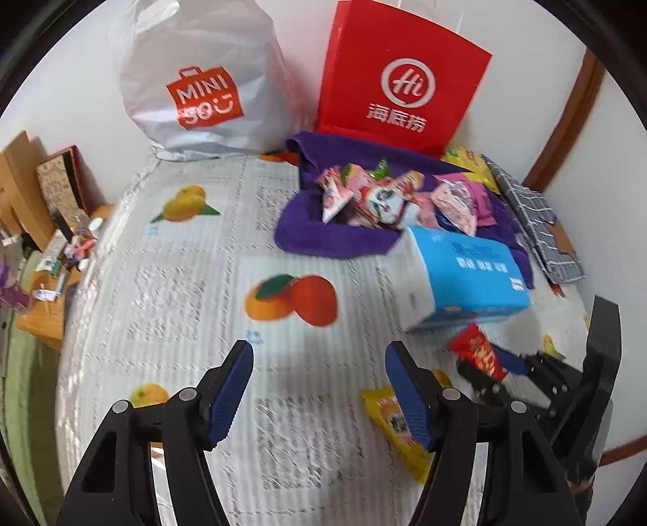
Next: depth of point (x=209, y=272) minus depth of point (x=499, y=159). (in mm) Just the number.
-271

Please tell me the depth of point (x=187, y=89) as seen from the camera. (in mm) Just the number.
210

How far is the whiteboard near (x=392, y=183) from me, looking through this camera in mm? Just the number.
whiteboard not found

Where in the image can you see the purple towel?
(x=324, y=239)

